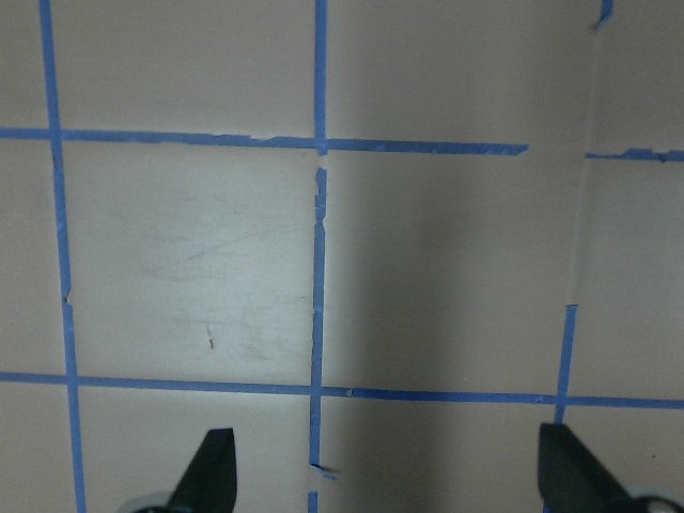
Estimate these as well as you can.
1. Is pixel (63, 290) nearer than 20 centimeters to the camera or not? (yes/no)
No
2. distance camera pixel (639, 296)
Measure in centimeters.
Roughly 47 centimeters
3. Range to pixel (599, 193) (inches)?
Roughly 18 inches
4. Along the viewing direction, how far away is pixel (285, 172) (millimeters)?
Roughly 447 millimeters
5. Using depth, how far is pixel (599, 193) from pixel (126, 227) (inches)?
Roughly 17 inches
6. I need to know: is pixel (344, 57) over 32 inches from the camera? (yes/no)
No
